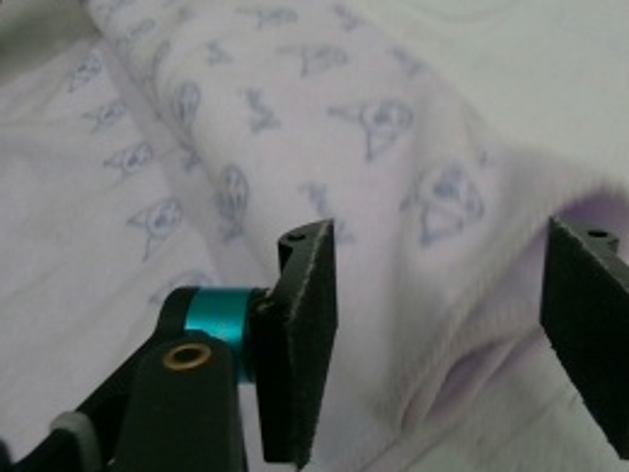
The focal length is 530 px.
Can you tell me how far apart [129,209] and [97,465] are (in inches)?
7.90

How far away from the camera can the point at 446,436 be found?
0.463 feet

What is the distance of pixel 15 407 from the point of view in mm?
219

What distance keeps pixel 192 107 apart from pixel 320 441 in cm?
15.2

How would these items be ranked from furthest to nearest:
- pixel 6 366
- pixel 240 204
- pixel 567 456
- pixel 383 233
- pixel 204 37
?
1. pixel 204 37
2. pixel 6 366
3. pixel 240 204
4. pixel 383 233
5. pixel 567 456

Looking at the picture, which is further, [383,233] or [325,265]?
[383,233]

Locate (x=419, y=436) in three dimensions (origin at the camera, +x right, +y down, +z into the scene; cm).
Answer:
(3.0, 5.6, 14.4)

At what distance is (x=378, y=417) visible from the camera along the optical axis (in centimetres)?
15.1

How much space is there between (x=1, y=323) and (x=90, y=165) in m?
0.087

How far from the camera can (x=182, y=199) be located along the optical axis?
242mm

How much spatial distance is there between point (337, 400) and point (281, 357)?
93 millimetres

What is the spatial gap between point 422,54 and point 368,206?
86mm

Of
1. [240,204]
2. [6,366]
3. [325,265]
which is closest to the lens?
[325,265]

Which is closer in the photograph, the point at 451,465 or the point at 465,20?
the point at 451,465

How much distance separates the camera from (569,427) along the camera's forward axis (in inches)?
5.05

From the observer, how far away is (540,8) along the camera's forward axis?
0.680ft

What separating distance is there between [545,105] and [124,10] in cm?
25.8

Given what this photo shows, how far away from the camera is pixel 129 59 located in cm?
30.7

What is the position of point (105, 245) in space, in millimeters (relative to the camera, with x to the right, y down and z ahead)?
(-92, 4, 249)

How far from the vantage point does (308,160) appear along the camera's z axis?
0.197m

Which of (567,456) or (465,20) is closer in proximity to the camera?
(567,456)

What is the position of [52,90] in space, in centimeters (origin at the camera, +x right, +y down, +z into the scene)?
(-16.5, -9.2, 36.0)

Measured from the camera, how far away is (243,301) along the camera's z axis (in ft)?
0.272
